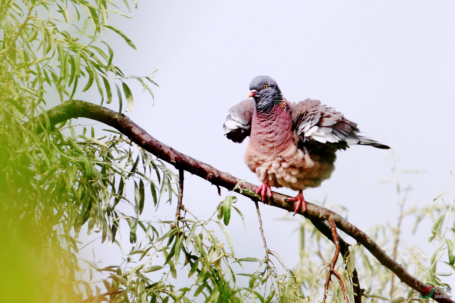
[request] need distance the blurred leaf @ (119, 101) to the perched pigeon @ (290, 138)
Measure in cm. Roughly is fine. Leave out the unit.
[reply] 40
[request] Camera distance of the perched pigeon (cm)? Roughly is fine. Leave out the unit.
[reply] 110
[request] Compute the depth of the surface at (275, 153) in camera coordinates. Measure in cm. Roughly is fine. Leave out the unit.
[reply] 110
